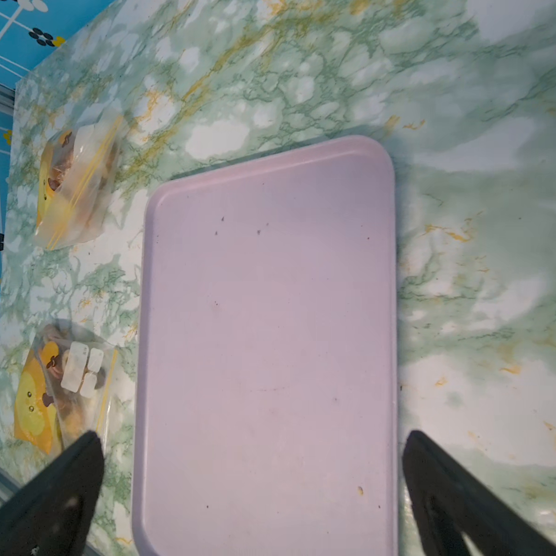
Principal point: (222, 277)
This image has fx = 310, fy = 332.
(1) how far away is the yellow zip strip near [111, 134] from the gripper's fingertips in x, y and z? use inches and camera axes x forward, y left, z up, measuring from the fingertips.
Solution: (12.1, 6.8, 8.6)
